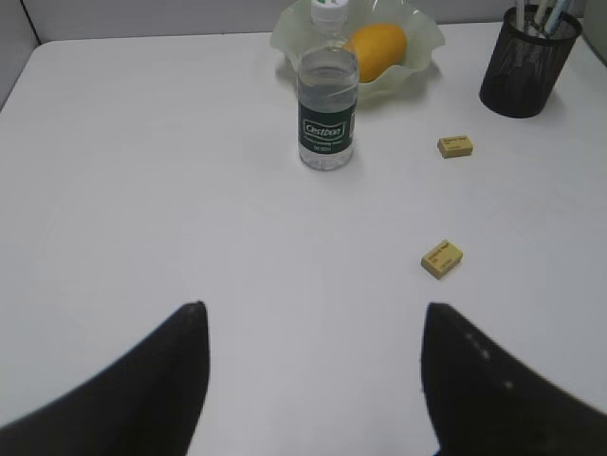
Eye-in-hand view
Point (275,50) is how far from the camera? 0.659 meters.
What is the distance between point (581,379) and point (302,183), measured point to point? 0.286 meters.
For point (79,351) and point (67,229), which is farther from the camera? Point (67,229).
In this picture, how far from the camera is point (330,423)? 0.314 meters.
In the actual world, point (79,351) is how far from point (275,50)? 0.470 meters.
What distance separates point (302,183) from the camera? 0.474 meters.
